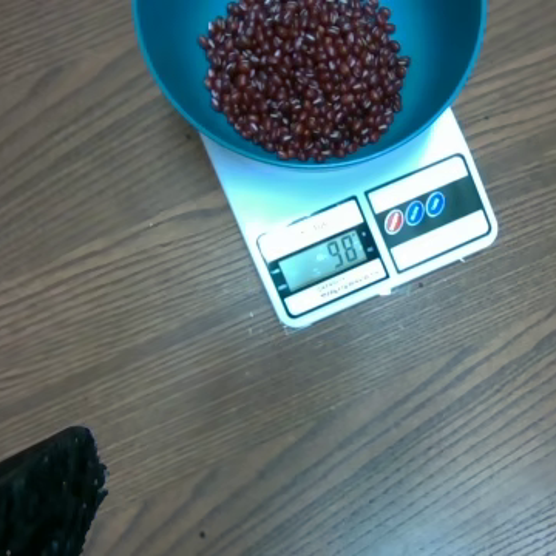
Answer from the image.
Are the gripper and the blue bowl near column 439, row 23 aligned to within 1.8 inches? no
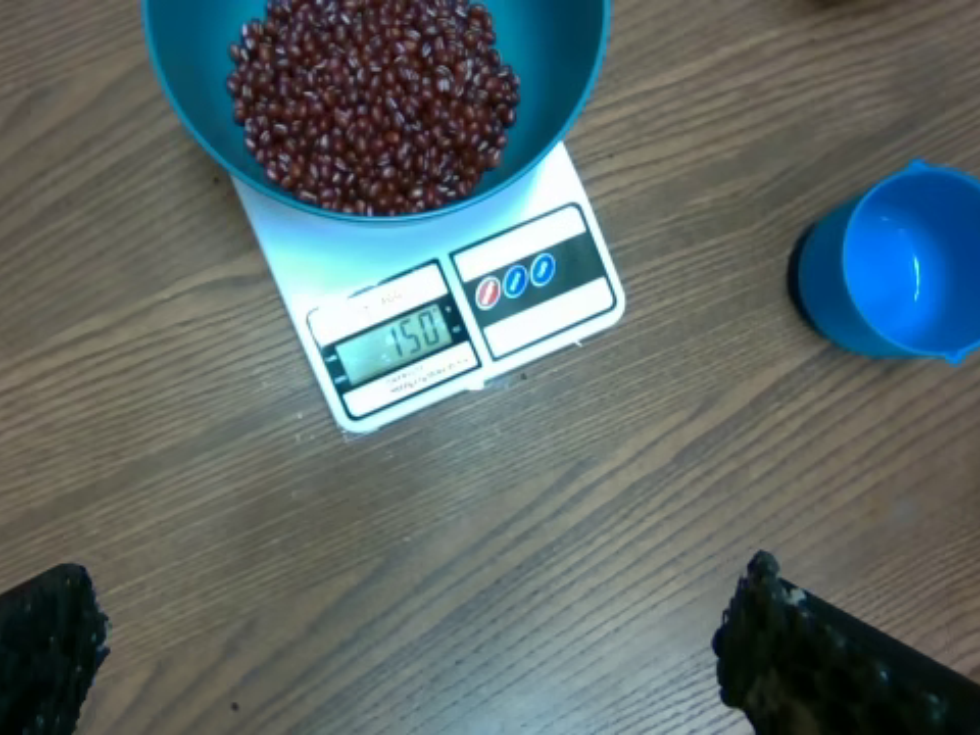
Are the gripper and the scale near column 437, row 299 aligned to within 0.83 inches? no
